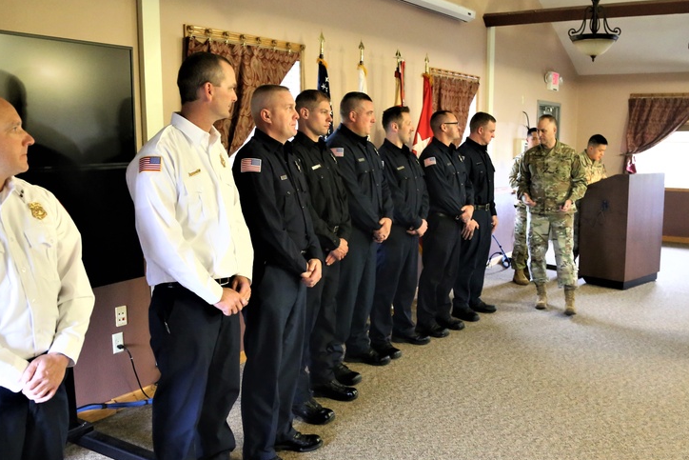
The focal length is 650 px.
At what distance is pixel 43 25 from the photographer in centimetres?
328

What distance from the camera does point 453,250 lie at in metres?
4.98

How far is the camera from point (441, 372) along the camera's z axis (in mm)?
4116

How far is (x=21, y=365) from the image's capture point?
73.6 inches

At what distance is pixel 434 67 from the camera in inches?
255

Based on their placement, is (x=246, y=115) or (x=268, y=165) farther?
(x=246, y=115)

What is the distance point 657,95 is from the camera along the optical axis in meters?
9.44

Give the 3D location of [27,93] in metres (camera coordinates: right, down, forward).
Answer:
(-1.30, -0.55, 2.78)

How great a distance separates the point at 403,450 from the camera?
3.09 meters

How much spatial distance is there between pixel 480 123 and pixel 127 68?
9.89ft

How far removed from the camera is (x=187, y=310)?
2.40 m

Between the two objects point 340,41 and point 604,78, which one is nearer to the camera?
point 340,41

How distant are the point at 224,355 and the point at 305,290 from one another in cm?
57

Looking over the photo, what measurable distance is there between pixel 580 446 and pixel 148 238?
223 cm

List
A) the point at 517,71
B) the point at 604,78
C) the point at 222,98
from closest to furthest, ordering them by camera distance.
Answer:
the point at 222,98, the point at 517,71, the point at 604,78

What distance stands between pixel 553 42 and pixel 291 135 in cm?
710

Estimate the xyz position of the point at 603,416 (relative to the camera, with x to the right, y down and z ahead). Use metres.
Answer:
(1.40, 1.01, 3.42)

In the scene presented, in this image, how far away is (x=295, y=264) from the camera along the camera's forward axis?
111 inches

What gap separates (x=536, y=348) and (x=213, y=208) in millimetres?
2999

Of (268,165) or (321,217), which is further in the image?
(321,217)

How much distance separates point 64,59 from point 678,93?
8.87m

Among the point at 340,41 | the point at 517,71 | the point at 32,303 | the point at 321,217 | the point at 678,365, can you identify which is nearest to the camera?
the point at 32,303

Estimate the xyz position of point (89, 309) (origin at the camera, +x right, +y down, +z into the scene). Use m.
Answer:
(-0.80, 0.25, 2.11)
